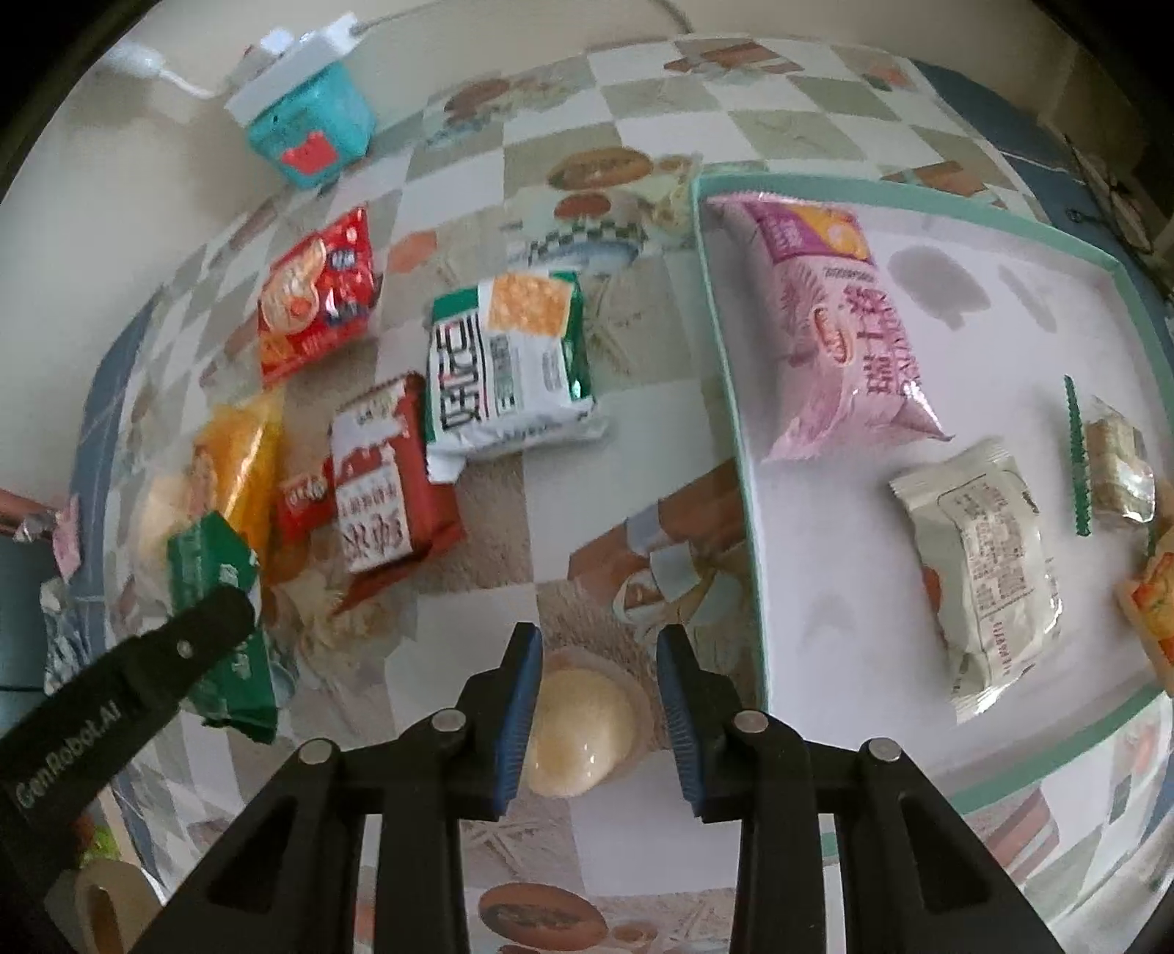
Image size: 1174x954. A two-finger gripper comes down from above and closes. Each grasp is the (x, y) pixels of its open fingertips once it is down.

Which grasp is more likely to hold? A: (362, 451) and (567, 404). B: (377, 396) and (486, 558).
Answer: B

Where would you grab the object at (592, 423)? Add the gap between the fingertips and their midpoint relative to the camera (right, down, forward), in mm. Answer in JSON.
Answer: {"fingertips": [[402, 373], [499, 508]], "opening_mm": 75, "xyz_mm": [-55, -31, 156]}

